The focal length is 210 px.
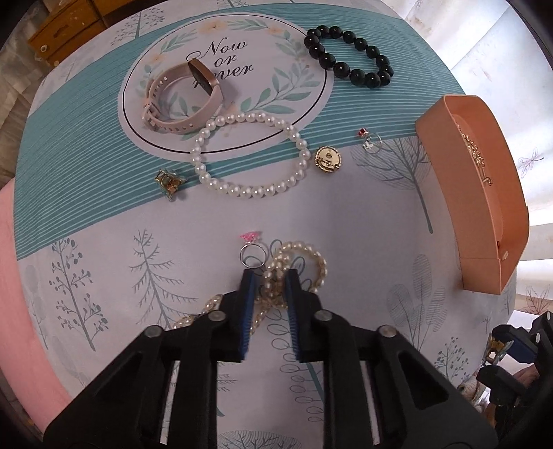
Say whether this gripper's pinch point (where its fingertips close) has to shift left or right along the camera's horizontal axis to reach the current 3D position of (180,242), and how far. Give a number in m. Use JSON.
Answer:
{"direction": "left", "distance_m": 0.059}

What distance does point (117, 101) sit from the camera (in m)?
0.141

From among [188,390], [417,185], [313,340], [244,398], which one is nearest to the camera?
[188,390]

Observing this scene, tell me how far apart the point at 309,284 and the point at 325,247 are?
0.087 ft

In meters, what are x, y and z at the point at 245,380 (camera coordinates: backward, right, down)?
(-0.120, -0.018, 0.119)

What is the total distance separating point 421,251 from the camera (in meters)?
0.138

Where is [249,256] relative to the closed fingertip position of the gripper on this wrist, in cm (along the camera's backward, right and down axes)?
(-0.1, -1.3, -1.0)

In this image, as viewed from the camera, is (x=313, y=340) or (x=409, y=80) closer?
(x=313, y=340)

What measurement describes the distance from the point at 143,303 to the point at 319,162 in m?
0.158

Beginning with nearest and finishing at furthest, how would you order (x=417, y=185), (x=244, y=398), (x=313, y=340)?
(x=313, y=340)
(x=244, y=398)
(x=417, y=185)

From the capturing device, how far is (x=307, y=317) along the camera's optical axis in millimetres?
80

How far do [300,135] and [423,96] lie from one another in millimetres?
169

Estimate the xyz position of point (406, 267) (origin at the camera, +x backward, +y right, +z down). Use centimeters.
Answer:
(-13.6, 10.5, 3.9)

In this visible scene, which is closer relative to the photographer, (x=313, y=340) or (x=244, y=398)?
(x=313, y=340)

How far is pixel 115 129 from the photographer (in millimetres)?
138

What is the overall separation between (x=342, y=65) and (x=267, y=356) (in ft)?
0.775

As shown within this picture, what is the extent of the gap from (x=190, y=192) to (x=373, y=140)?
14.3cm

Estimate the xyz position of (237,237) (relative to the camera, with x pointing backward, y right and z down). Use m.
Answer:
(-0.133, -0.021, 0.013)

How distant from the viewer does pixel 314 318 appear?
0.076 meters

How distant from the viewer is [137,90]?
143mm

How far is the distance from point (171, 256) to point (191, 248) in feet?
0.053

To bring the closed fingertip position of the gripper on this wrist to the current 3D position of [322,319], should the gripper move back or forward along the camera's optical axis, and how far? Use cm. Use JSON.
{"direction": "back", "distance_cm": 5.7}

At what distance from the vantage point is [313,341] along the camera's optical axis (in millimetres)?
67

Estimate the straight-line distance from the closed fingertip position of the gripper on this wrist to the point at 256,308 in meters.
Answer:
0.026

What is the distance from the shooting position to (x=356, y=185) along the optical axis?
141mm

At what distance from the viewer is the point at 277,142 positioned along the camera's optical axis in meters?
0.142

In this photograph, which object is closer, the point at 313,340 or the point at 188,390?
the point at 188,390
